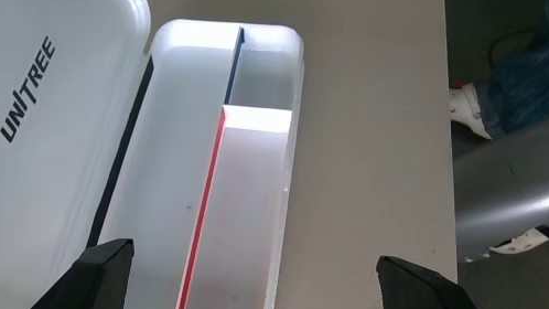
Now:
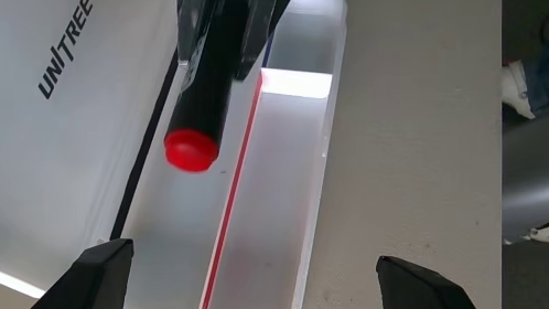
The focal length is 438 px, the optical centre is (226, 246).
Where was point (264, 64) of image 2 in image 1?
[226, 101]
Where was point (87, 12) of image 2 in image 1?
[50, 55]
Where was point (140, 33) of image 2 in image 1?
[103, 73]
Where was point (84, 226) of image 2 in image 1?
[49, 268]
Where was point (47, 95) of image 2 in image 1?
[10, 139]
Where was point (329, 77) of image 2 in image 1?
[288, 113]
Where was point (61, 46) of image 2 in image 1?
[23, 90]
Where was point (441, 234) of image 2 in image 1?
hidden
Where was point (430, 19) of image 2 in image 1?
[382, 56]
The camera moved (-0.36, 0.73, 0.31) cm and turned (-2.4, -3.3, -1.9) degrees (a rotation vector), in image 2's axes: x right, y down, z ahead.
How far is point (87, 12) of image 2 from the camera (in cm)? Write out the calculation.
Same point in image 1: (50, 55)
Lens distortion: small
Corrected for the turn = (50, 55) rotated by (2.4, 3.3, 1.9) degrees = (82, 32)
Shift in y = 32 - 12 = 20 px
Pixels from centre = 32 - 246 = -214 px
Depth = (focal length * move down - pixels from centre * move ahead) / shift = (438 * 0.73 - (-214) * 0.31) / 20 = (319.74 - (-66.34)) / 20 = 386.08 / 20 = 19.3 cm
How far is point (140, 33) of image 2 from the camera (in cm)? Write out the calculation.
Same point in image 1: (103, 73)
Lens distortion: small
Corrected for the turn = (103, 73) rotated by (2.4, 3.3, 1.9) degrees = (134, 50)
Shift in y = 50 - 33 = 17 px
Pixels from centre = 50 - 246 = -196 px
Depth = (focal length * move down - pixels from centre * move ahead) / shift = (438 * 0.73 - (-196) * 0.31) / 17 = (319.74 - (-60.76)) / 17 = 380.5 / 17 = 22.4 cm
